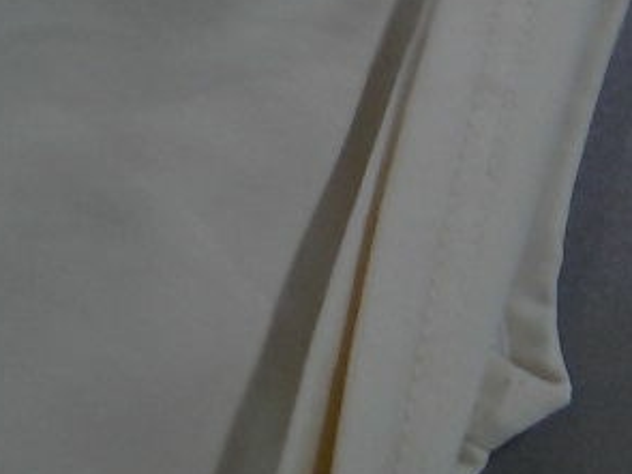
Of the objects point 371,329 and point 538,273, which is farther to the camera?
point 538,273

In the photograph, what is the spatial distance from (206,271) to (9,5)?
6.9cm

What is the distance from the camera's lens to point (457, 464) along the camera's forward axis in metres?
0.195

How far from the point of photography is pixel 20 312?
0.610 feet

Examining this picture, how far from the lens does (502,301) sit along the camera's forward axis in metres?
0.198

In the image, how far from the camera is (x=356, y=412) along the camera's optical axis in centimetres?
18.0

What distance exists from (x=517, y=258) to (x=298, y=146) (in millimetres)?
50

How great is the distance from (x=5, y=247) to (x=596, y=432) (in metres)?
0.124

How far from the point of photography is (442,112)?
0.693ft

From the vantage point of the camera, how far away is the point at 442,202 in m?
0.203

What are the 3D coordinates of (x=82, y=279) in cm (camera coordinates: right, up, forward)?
(-4.6, -0.8, 19.0)

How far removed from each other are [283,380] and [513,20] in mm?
93

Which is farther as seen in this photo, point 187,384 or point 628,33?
point 628,33

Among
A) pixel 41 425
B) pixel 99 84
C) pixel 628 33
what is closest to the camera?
pixel 41 425

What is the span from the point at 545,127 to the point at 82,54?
97 millimetres

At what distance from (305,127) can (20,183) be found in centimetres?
6.0

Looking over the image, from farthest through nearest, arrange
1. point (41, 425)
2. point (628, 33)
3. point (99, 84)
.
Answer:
point (628, 33) > point (99, 84) > point (41, 425)

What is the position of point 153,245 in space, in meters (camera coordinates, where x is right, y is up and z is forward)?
(-0.032, -0.002, 0.195)

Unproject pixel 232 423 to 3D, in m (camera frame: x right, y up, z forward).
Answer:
(-0.016, -0.036, 0.187)

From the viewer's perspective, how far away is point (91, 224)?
0.194m

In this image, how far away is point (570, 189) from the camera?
0.221 metres

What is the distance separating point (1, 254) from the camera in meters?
0.188
